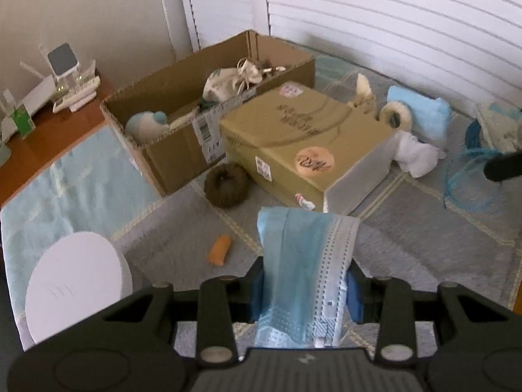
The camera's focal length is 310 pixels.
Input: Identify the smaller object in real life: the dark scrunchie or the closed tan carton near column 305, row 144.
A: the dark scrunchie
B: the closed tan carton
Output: A
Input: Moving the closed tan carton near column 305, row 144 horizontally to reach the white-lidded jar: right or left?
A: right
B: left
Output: B
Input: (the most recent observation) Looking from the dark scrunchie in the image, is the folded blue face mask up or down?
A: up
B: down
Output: B
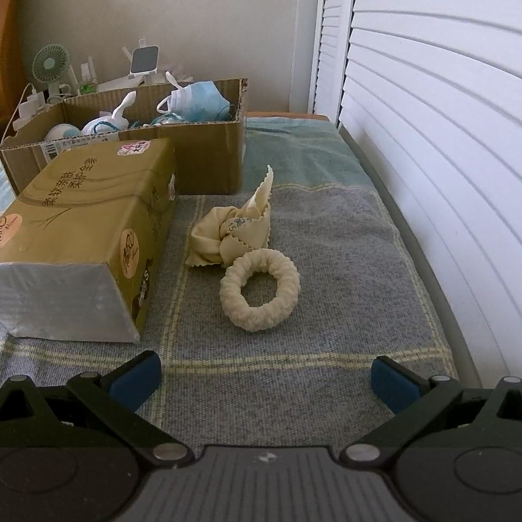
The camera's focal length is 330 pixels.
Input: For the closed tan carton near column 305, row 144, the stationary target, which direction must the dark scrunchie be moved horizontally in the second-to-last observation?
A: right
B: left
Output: A
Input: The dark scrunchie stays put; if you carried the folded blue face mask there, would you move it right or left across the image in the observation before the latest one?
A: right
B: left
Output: B
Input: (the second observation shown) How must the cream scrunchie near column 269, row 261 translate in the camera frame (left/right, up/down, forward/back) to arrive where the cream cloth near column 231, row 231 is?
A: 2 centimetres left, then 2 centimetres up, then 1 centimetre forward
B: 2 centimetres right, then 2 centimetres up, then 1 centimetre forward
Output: A
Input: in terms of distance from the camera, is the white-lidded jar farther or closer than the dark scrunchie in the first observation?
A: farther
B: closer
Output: B
